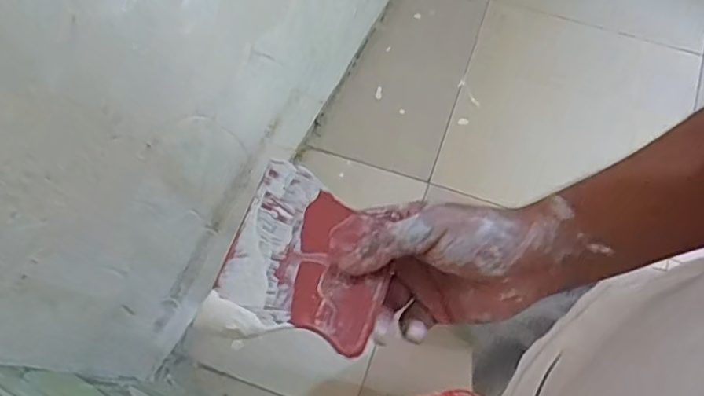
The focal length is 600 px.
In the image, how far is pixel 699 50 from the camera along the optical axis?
5.604ft

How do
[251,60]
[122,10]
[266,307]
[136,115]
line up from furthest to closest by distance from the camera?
1. [251,60]
2. [136,115]
3. [122,10]
4. [266,307]

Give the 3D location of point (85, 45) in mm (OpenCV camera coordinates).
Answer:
(-294, -168, 658)

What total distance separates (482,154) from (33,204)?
1.181 meters

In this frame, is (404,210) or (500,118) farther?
(500,118)

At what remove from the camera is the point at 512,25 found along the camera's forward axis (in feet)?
5.639

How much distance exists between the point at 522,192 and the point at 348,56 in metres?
0.605

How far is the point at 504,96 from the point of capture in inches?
65.67

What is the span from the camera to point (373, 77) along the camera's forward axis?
5.418 ft

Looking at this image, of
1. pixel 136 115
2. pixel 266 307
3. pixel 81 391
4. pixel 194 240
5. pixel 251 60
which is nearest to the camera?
pixel 266 307

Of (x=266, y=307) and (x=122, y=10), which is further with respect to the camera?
(x=122, y=10)

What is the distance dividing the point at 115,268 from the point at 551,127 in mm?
1183

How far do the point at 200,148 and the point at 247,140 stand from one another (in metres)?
0.172

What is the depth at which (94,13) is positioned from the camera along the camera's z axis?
0.645m

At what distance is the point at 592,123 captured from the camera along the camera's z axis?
1.724 m

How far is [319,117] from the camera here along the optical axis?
1620 millimetres

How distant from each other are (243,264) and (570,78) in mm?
1547

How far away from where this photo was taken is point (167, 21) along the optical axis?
75.9cm

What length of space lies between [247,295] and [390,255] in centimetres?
9.6

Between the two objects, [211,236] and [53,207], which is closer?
[53,207]

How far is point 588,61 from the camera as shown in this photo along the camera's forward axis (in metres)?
1.719

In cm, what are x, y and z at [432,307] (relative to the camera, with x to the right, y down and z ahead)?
(5.3, 7.3, 39.5)

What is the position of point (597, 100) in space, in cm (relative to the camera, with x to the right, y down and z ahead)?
(71.1, -28.1, 172.6)
